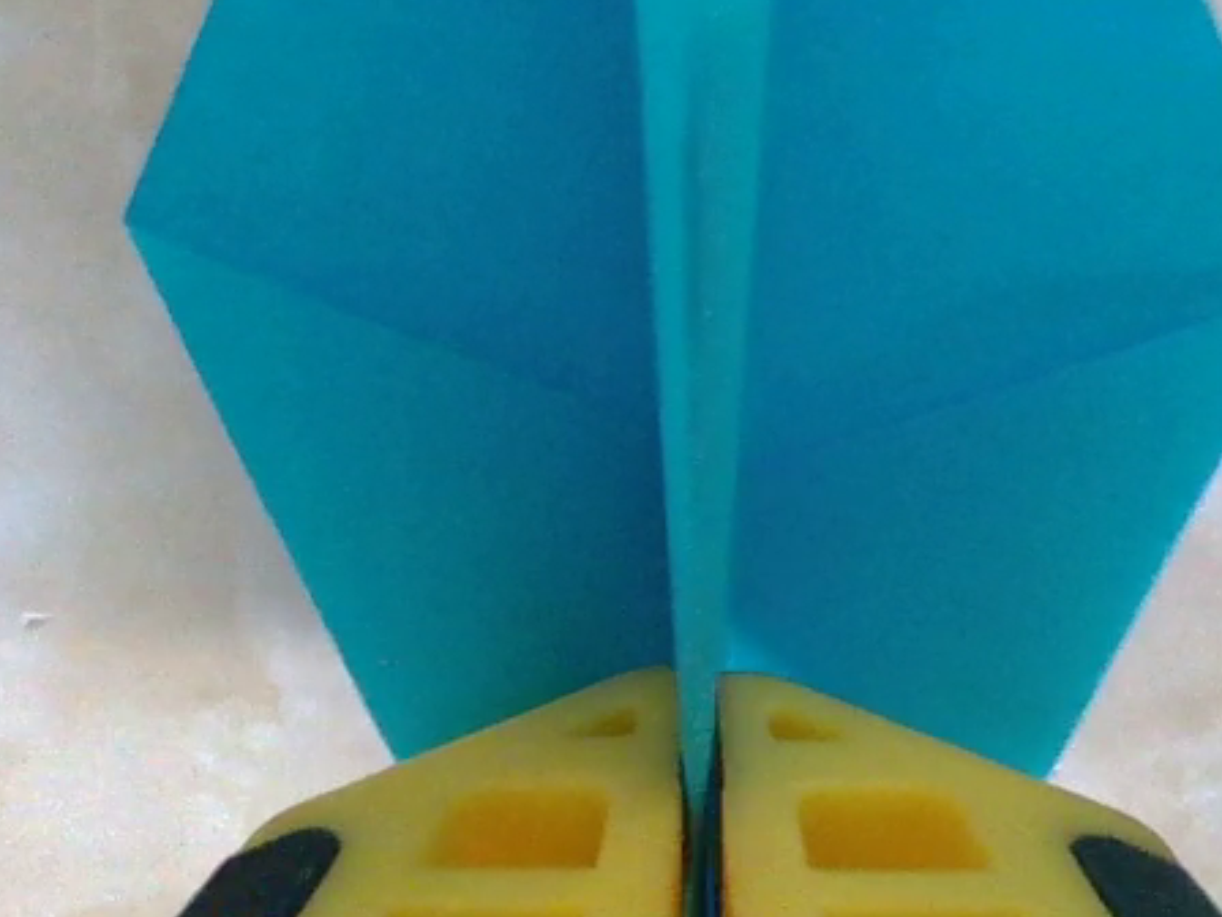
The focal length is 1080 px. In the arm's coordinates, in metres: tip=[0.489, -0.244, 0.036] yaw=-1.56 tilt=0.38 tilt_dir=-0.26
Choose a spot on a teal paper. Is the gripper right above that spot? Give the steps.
Teal paper: at (819, 165)
Going straight down, the gripper lands at: (688, 650)
Error right in the picture: about 0.009 m
Error up in the picture: about 0.048 m
Picture right, in the arm's axes = (cos(yaw), sin(yaw)) = (cos(-1.56), sin(-1.56)) = (0.011, -1.000)
Picture up, in the arm's axes = (-sin(yaw), cos(yaw)) = (1.000, 0.011)
Move = error right * picture right + error up * picture up = 0.009 * (0.011, -1.000) + 0.048 * (1.000, 0.011) = (0.048, -0.008) m
Target = tip + move = (0.489, -0.244) + (0.048, -0.008) = (0.537, -0.252) m
Length of the move = sqrt(0.048^2 + (-0.008)^2) = 0.049 m
Lined up (within 0.02 m)? 0.049 >= 0.02, so no
